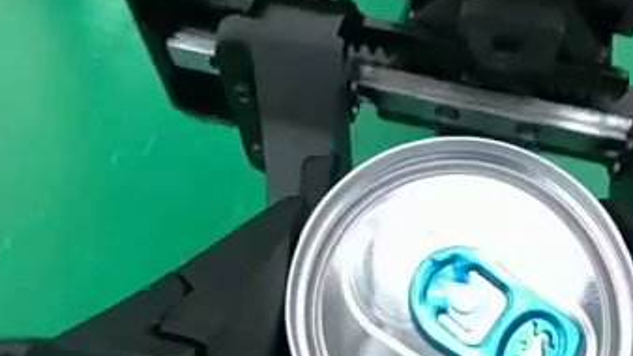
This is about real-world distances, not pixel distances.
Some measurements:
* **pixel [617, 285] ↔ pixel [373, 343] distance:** 0.037 m
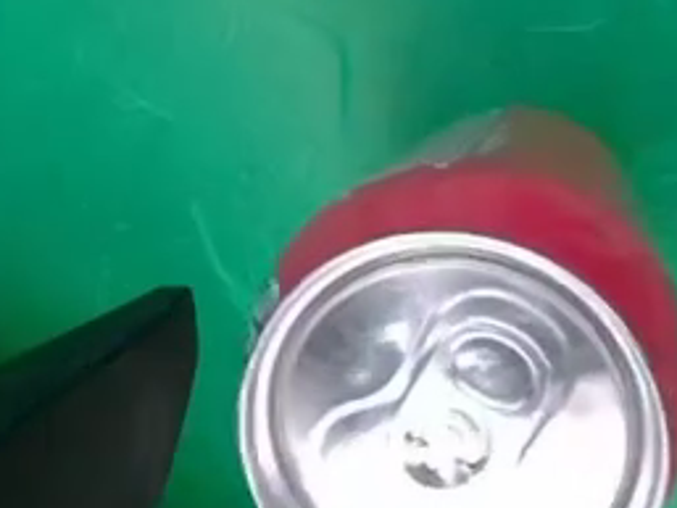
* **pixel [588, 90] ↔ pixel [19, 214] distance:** 0.168 m
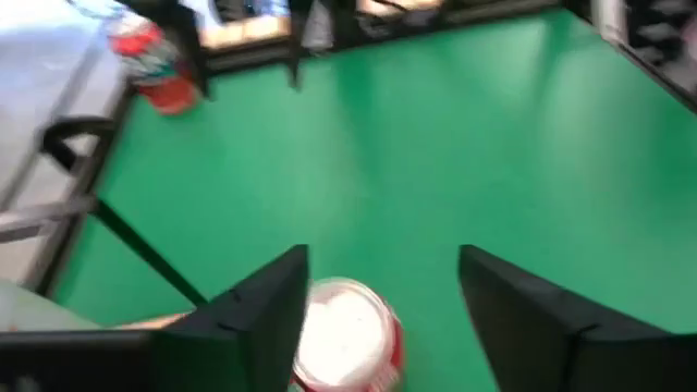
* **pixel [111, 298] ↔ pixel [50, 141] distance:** 0.276 m
